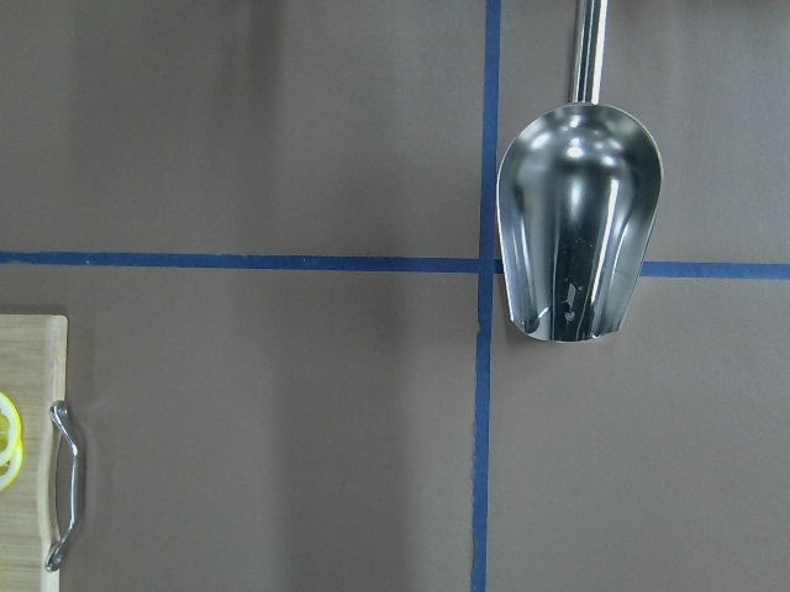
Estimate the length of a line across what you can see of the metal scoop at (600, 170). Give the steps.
Actual size ~ 9.4 cm
Edges: (500, 170), (661, 170)
Apparent size = 661 - 500 = 161 px
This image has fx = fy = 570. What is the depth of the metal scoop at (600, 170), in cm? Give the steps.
Depth = focal length * actual size / apparent size = 570 * 9.4 / 161 = 33.3 cm
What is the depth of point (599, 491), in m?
0.376
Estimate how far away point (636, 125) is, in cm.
33.5
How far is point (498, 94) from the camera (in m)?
0.392
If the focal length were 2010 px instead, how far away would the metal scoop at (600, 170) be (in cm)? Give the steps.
Depth = focal length * actual size / apparent size = 2010 * 9.4 / 161 = 117.4 cm
